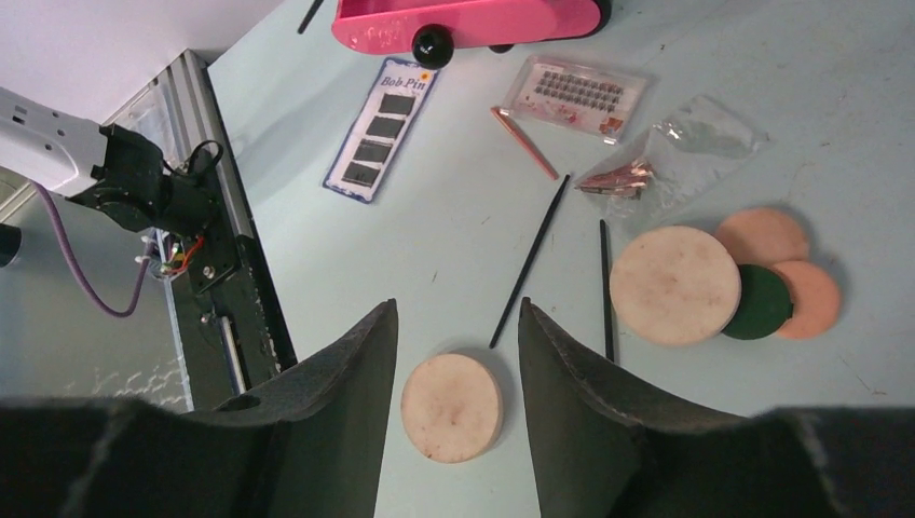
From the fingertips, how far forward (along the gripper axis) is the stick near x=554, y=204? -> roughly 212 mm
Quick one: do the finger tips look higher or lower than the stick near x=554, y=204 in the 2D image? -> lower
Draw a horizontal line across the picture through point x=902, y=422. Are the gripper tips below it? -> no
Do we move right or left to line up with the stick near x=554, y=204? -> right
